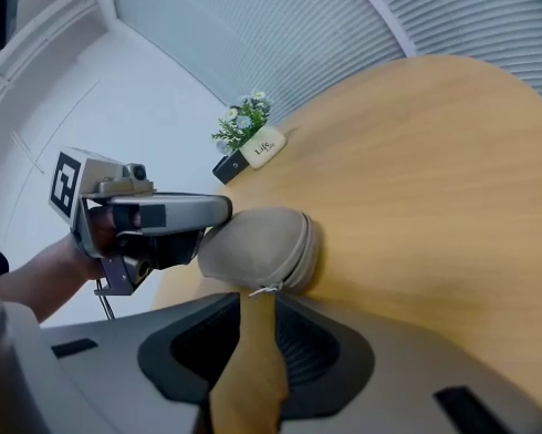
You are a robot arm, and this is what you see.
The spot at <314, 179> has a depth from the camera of 22.0 cm.
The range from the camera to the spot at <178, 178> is 122.6 cm.
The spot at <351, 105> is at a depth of 29.8 cm.
